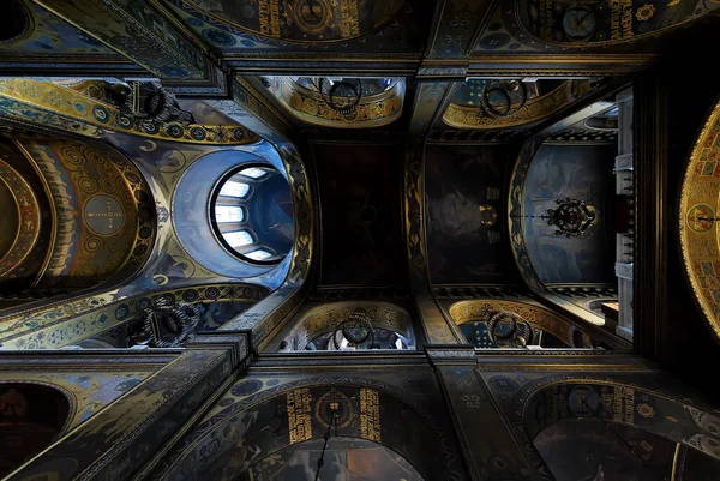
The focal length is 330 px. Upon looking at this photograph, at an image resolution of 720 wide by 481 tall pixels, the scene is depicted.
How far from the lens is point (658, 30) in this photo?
4.80 meters

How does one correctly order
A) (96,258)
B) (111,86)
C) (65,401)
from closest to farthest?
1. (65,401)
2. (111,86)
3. (96,258)

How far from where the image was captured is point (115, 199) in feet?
32.1

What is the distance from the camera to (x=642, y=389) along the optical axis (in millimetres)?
4945

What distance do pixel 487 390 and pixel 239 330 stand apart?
3.94 meters

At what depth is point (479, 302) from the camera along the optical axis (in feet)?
29.7

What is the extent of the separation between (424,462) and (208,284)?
8361 millimetres

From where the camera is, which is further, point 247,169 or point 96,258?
point 247,169

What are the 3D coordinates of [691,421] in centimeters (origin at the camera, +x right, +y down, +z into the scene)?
(450, 246, 454)

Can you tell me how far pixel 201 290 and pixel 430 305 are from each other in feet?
22.8

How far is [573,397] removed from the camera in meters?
5.09

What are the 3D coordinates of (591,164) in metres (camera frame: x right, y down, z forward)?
(6.83, -2.24, 9.90)

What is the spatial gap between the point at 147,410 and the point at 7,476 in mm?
1100

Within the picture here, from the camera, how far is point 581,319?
7.22 metres

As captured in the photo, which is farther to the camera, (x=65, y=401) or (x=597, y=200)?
(x=597, y=200)

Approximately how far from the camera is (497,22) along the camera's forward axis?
477cm

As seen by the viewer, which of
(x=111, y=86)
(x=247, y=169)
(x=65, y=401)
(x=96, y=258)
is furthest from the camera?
(x=247, y=169)

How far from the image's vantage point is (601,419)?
16.5 ft

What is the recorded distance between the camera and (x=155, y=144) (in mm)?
9477

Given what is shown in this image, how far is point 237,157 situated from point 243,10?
21.7ft

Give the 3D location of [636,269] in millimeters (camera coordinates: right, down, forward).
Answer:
(4762, 496, 5762)

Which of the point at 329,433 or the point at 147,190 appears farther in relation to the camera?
the point at 147,190

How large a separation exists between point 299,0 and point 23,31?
3.98 metres
